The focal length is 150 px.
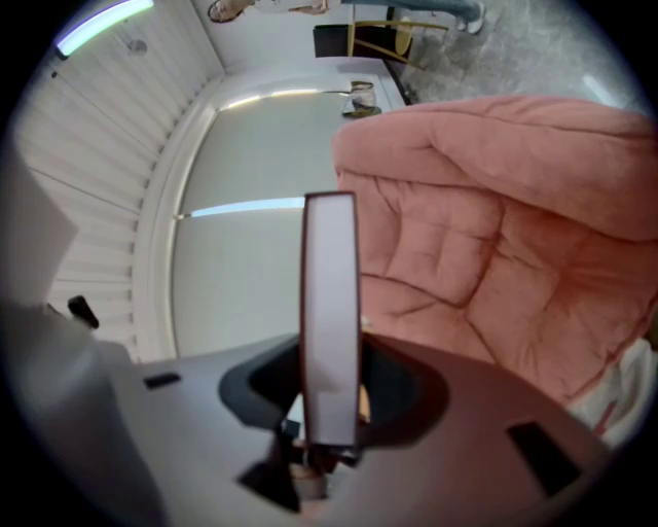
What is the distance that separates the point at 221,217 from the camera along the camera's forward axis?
1190mm

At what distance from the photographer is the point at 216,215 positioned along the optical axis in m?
1.20

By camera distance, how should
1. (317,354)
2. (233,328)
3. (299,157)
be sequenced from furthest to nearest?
1. (299,157)
2. (233,328)
3. (317,354)

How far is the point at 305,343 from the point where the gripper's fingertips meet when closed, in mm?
17

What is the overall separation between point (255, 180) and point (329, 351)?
60.14 inches

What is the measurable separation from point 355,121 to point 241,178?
1.35 meters

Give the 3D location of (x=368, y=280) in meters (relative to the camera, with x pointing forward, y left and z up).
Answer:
(0.554, -0.131, -0.076)

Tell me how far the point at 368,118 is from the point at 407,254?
39.5 cm

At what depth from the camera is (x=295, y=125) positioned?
1293mm

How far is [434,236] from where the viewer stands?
0.40 metres

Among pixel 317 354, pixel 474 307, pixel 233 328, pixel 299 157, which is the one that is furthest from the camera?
pixel 299 157

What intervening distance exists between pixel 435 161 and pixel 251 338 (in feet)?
4.79

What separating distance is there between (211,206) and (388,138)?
1598 millimetres

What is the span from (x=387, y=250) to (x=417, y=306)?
204mm

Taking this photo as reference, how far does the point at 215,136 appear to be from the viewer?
1326 millimetres

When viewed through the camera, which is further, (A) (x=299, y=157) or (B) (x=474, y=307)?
(A) (x=299, y=157)

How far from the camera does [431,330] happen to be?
36.2cm

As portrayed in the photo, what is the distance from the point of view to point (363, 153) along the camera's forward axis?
35.2cm

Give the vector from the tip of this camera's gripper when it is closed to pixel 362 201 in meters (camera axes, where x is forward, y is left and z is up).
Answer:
(0.341, -0.097, 0.230)

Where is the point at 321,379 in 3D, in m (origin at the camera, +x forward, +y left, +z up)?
(0.088, 0.008, -0.080)

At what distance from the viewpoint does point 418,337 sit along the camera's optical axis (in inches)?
14.80

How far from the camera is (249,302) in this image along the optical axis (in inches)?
43.61

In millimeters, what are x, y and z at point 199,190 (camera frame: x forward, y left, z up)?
(1238, 1378, 714)

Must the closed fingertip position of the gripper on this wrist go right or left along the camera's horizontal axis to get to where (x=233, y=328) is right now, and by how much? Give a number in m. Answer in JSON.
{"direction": "left", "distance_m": 0.808}

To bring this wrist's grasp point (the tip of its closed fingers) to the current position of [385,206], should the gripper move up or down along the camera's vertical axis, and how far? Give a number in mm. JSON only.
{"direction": "up", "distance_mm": 210}

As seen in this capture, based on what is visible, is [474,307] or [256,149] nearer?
[474,307]

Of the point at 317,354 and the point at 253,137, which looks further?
the point at 253,137
